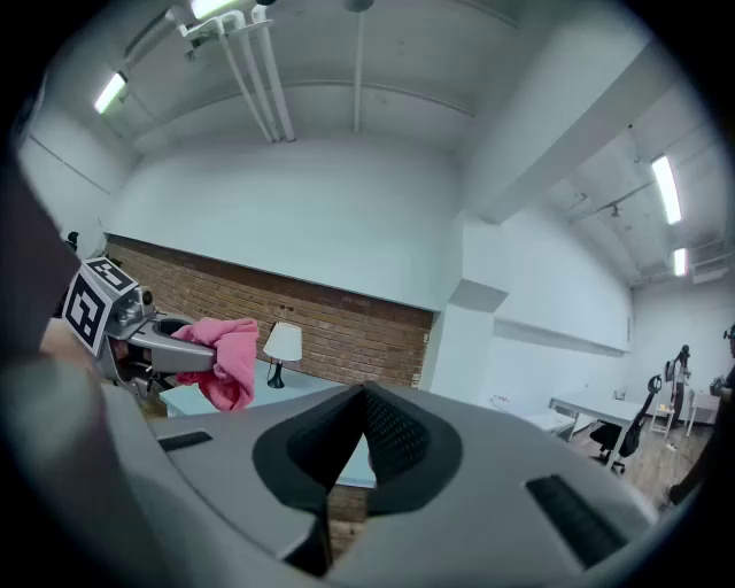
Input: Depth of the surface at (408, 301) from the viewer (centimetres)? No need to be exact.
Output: 113 centimetres
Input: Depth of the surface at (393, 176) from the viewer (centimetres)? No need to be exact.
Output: 126 centimetres
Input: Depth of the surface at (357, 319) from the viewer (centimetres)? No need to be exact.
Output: 122 centimetres
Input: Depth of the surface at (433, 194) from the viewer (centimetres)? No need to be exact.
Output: 126 centimetres
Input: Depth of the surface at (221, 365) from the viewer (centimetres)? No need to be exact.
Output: 13 centimetres
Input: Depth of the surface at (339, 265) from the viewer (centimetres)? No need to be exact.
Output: 113 centimetres
